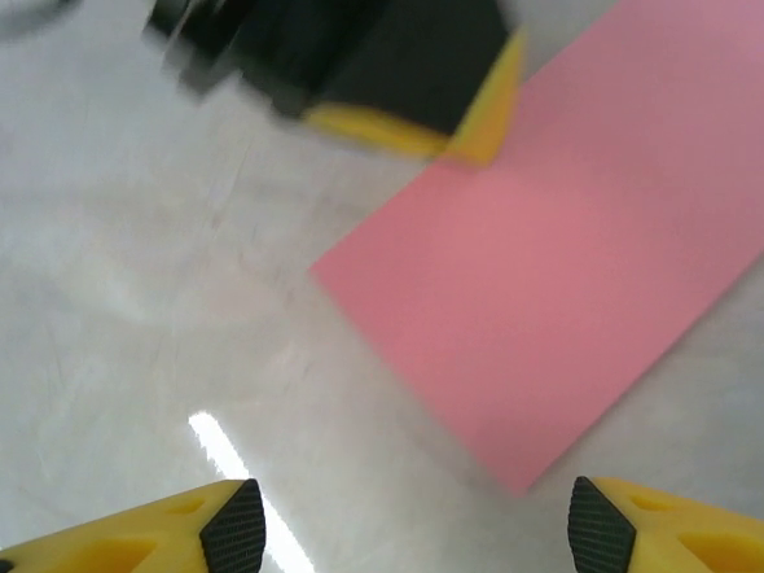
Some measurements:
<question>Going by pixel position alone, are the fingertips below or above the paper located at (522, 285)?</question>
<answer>below</answer>
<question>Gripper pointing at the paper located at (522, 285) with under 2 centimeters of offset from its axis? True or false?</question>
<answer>false</answer>
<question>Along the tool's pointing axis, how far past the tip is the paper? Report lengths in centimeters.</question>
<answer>around 9.6 centimeters</answer>
